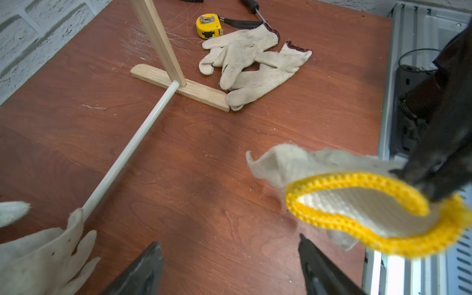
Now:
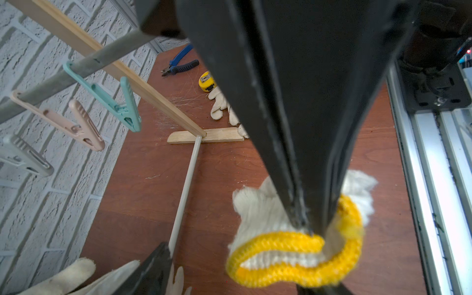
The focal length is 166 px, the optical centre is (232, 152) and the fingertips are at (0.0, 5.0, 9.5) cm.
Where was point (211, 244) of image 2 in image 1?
[149, 216]
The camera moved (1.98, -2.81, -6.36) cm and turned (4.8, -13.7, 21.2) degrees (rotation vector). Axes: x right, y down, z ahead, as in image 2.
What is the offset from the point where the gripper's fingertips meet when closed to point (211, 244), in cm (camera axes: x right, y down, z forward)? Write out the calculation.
Match in image 1: (149, 216)
Lens distortion: small
With the camera's turn undone = (149, 216) rotated by (-4.8, 13.7, -21.2) degrees = (220, 246)
Parallax in x = 220 - 211 = 9 px, too small to triangulate
Estimated depth ≈ 33.1 cm
Right of the camera ≈ -4.2 cm
Down from the camera ≈ 17.2 cm
From the fingertips = (right, down, depth) - fingertips = (-4.2, 17.2, 33.1) - (0.0, 5.0, 9.5) = (-4.2, 12.2, 23.6) cm
If I closed now, would that point be between the fingertips? no
